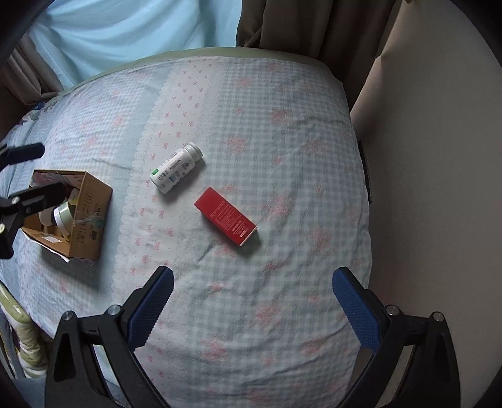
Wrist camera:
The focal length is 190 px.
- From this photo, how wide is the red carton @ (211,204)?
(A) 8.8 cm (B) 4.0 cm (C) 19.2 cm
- (B)
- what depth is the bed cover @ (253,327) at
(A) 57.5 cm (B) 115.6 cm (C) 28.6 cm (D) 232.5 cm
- (C)
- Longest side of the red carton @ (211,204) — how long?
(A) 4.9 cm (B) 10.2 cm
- (B)
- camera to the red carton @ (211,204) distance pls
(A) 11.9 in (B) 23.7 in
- (A)
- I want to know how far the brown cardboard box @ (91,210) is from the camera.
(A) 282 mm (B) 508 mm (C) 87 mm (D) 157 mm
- (A)
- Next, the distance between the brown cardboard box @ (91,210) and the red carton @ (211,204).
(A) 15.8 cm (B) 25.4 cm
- (B)
